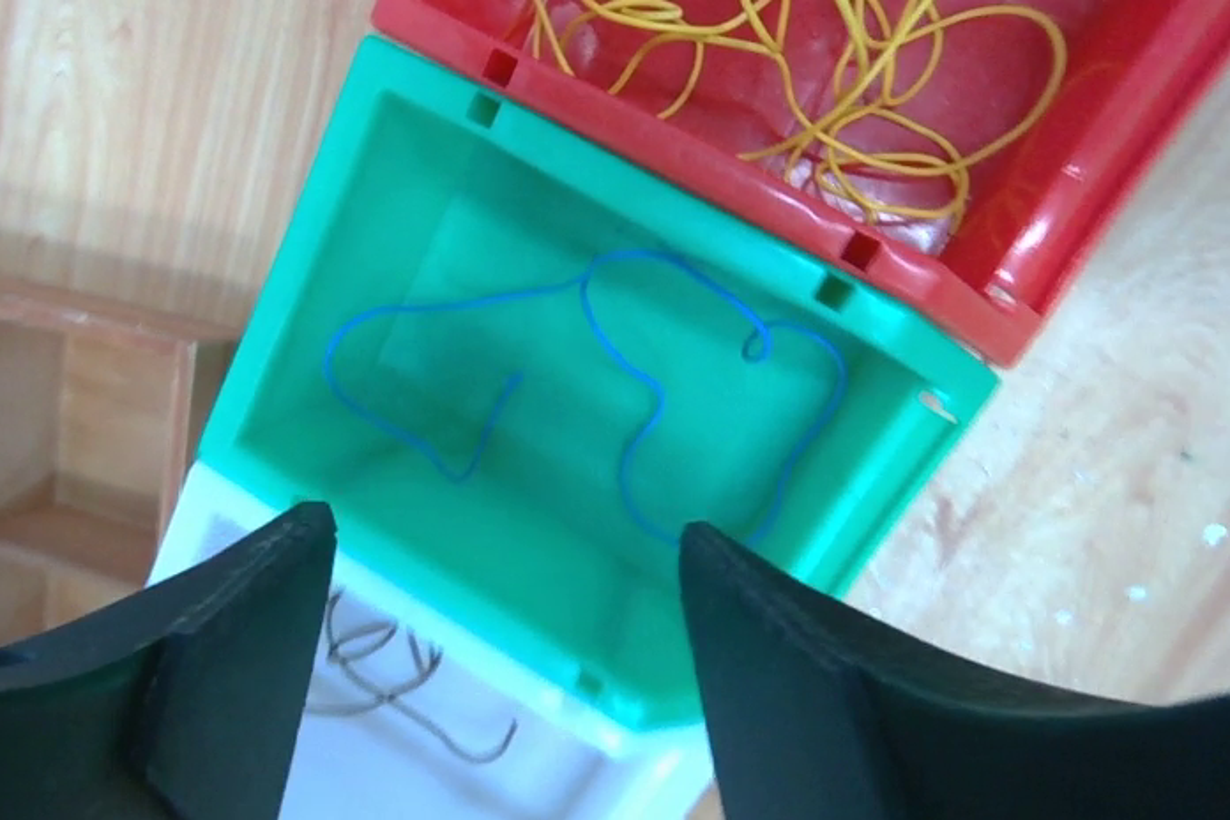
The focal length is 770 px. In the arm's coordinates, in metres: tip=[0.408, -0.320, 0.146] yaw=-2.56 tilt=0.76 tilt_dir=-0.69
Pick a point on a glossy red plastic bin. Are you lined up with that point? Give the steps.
Glossy red plastic bin: pixel (1043, 216)
Where the gripper would land if lowered straight down: (604, 435)
Error right in the picture ≈ 0.111 m
Error up in the picture ≈ 0.066 m
Picture right, in the arm's axes = (cos(yaw), sin(yaw)) = (cos(-2.56), sin(-2.56)) = (-0.836, -0.549)
Picture up, in the arm's axes = (-sin(yaw), cos(yaw)) = (0.549, -0.836)
Move = error right × picture right + error up × picture up = 0.111 × (-0.836, -0.549) + 0.066 × (0.549, -0.836) = (-0.057, -0.116) m
New position = tip + move = (0.408, -0.320) + (-0.057, -0.116) = (0.351, -0.436) m
Length of the move = √((-0.057)² + (-0.116)²) = 0.129 m
Lined up (within 0.02 m)? 0.129 ≥ 0.02, so no
